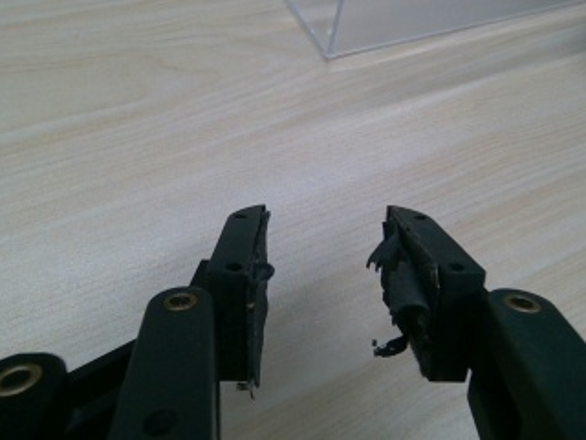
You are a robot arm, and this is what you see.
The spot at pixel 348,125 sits 6.6 in from the camera.
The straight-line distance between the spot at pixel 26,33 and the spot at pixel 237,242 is 6.4 in.
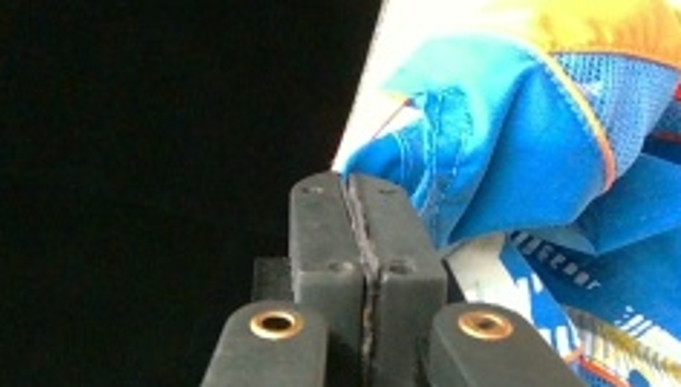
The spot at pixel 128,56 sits 41.9 in from the camera.
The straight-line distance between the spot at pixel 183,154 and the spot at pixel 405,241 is 44.0 in.
